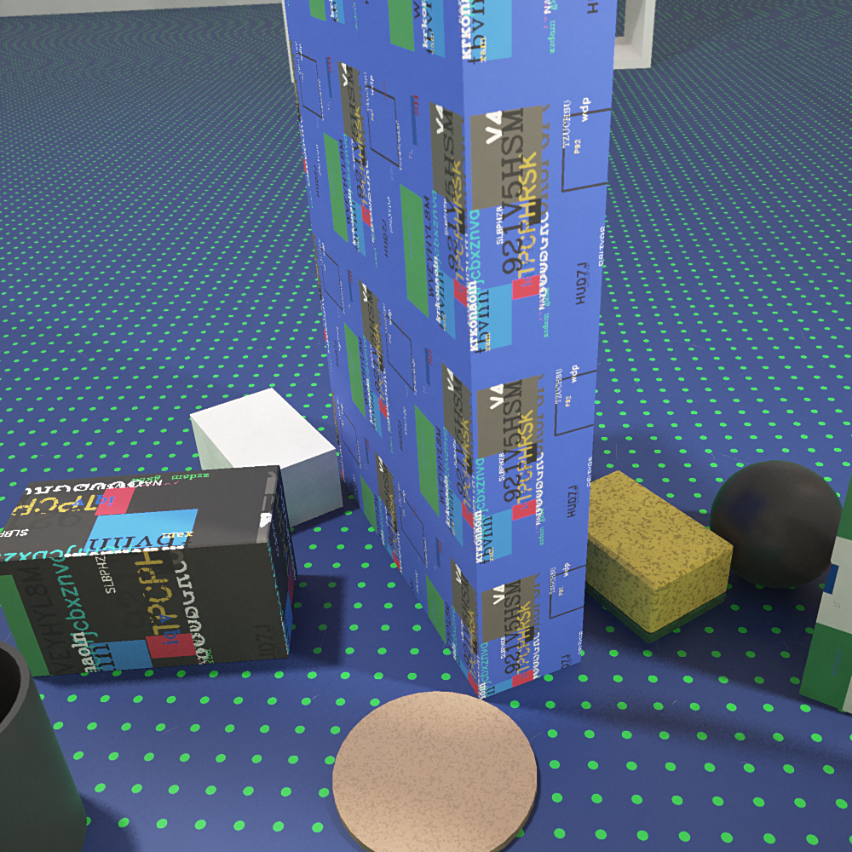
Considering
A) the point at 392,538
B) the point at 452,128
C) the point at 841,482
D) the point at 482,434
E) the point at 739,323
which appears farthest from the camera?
the point at 739,323

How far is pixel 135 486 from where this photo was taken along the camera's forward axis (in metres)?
0.456

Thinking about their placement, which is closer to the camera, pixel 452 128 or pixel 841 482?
pixel 452 128

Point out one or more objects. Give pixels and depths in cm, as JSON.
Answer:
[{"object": "ball", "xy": [777, 522], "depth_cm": 44.0}, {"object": "sponge", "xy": [651, 559], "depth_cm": 44.5}]

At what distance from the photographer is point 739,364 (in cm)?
69.2

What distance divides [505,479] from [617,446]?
0.258 metres

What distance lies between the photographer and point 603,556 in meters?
0.456

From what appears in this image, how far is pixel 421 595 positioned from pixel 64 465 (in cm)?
29.1

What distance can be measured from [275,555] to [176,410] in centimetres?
27.7

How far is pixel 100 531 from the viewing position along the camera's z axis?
0.426m

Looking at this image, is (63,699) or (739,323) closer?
(63,699)

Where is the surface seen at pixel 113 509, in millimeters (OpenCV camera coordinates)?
(-153, 41, 440)

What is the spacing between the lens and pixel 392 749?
397 millimetres

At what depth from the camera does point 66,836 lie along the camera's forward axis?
0.354 m

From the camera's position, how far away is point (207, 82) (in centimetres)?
182.5

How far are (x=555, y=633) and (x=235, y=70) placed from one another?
1.798m

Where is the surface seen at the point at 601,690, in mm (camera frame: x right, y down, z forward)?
(83, 125, 424)

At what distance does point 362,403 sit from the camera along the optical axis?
489mm
